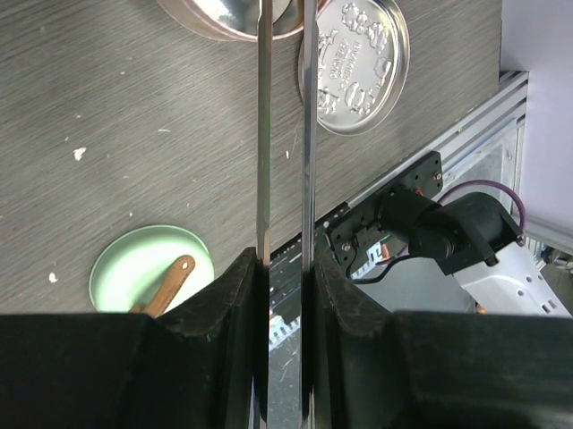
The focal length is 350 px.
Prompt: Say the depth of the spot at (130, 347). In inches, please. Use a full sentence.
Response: Along the camera's viewing axis, the spot at (130, 347) is 1.4 inches out.

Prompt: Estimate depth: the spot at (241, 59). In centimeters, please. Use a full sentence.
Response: The spot at (241, 59) lies at roughly 29.6 centimeters from the camera.

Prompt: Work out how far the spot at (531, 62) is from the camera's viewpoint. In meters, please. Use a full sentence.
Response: The spot at (531, 62) is at a depth of 0.519 meters.

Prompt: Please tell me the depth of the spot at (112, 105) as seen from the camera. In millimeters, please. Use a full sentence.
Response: The spot at (112, 105) lies at roughly 260 millimeters from the camera.

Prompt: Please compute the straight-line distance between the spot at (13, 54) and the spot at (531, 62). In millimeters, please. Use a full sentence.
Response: The distance from the spot at (13, 54) to the spot at (531, 62) is 630 millimeters.

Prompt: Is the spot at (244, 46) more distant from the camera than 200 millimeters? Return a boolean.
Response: True

